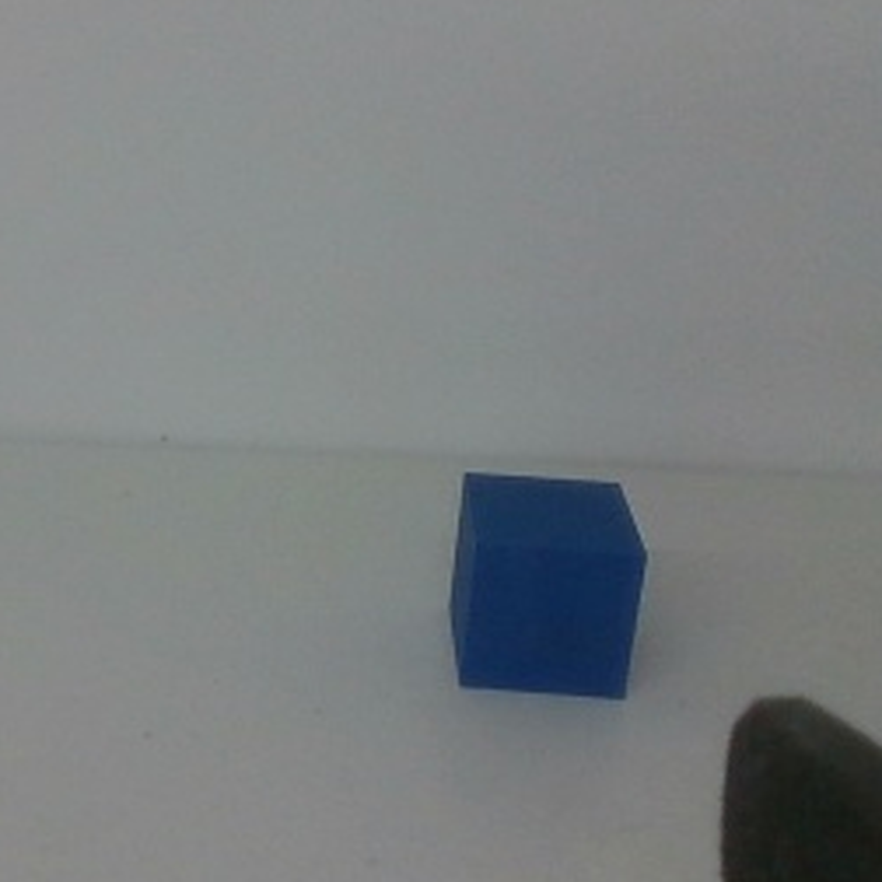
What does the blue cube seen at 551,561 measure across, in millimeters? 54 mm
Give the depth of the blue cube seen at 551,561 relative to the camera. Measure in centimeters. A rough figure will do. 48 cm
